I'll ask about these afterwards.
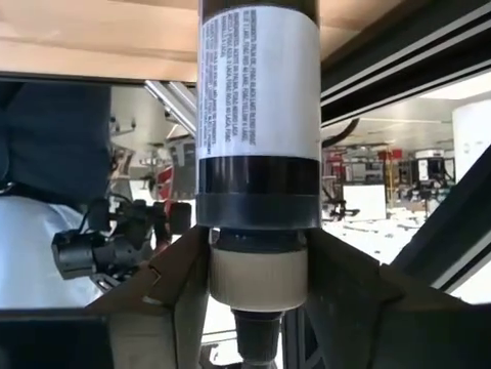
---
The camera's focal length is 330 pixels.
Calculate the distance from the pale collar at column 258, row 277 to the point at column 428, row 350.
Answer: 1.6 in
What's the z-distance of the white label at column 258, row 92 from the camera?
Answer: 3.3 in
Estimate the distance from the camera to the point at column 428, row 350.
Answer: 2.1 in
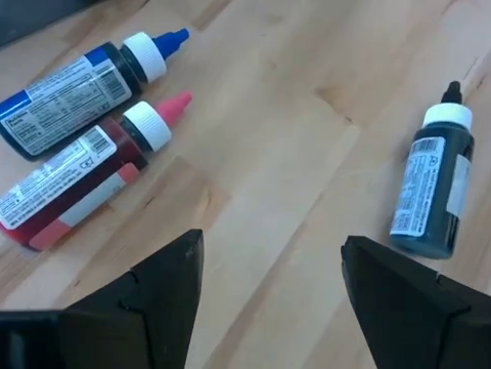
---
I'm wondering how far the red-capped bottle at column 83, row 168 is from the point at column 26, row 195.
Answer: 1.1 in
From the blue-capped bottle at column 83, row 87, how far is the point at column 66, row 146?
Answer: 1.5 in
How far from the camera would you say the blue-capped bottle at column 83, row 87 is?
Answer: 7.0 in
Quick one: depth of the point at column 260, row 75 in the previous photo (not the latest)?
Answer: 3.3 in
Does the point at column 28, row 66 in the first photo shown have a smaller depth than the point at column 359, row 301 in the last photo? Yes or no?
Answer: no
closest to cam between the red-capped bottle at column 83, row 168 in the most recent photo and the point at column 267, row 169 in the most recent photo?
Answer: the red-capped bottle at column 83, row 168 in the most recent photo
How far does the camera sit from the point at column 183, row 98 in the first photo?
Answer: 9.6 in
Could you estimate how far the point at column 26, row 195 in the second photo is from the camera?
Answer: 6.3 in
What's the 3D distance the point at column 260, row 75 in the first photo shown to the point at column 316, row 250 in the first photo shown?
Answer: 1.9 in
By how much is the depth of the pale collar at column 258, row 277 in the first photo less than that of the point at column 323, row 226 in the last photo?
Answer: 4.9 in
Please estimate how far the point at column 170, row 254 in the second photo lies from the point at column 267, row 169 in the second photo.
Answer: 5.4 in
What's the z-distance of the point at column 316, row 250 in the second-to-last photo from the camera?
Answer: 3.7 in
